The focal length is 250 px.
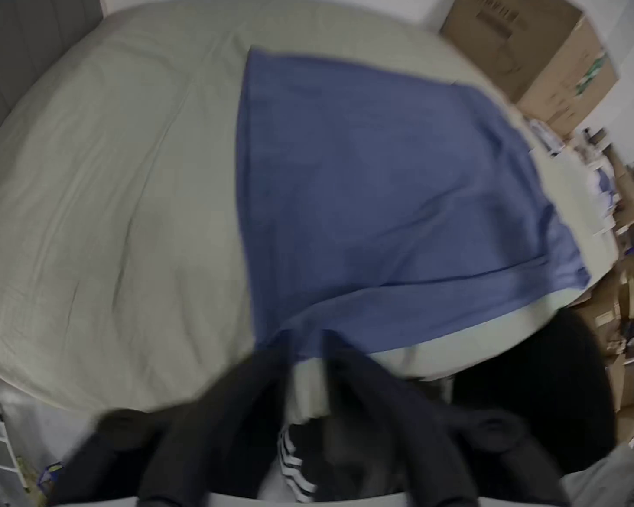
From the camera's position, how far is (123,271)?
0.576ft

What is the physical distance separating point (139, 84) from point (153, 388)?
402mm

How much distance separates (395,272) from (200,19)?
666mm

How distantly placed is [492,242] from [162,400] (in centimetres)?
40.1

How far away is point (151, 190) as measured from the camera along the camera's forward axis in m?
0.205

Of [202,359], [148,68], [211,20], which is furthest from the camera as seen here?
[211,20]

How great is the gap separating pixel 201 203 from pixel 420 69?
554 millimetres

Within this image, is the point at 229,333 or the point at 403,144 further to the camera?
the point at 403,144

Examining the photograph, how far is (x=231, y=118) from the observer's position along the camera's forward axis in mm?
255

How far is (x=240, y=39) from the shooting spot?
0.332 metres

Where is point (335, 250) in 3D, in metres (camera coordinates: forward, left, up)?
(0.224, -0.017, 0.003)

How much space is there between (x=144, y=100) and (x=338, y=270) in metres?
0.342

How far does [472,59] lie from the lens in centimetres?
64.9

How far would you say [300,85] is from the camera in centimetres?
29.4

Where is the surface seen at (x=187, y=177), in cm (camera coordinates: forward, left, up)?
(21.9, 13.2, 7.5)

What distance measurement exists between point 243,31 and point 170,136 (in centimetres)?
33.7

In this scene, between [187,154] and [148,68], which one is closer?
[187,154]

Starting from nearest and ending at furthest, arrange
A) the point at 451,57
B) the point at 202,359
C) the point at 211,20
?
the point at 202,359 < the point at 211,20 < the point at 451,57

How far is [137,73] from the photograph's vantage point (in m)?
0.254

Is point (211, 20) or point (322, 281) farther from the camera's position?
point (211, 20)

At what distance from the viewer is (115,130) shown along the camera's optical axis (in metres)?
0.215

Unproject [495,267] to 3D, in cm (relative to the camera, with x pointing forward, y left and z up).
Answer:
(26.4, -22.9, -2.4)

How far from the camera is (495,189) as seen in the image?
316 mm
